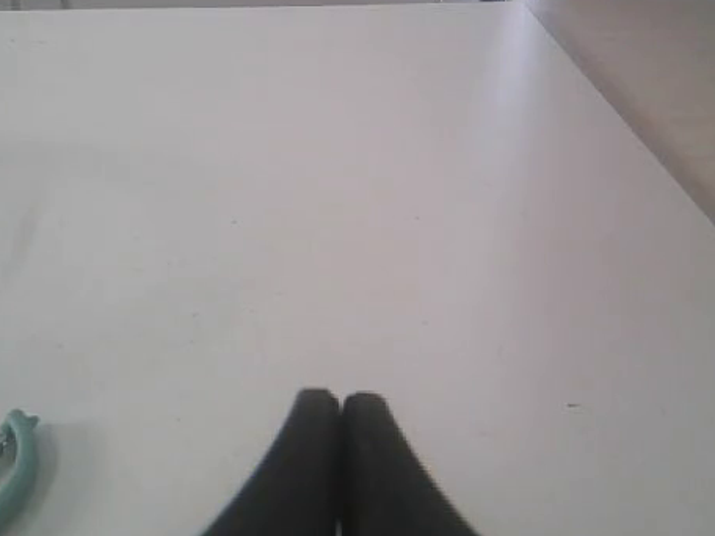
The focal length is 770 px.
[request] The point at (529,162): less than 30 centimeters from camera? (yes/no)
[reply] No
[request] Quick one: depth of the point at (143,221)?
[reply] 41.5 centimeters from the camera.
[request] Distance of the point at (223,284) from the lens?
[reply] Roughly 37.6 centimeters from the viewpoint.
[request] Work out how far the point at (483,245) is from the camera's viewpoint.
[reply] Maybe 40.4 centimeters.
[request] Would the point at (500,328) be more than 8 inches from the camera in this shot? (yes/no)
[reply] Yes
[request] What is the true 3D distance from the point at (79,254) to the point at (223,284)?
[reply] That's roughly 8.0 centimeters.
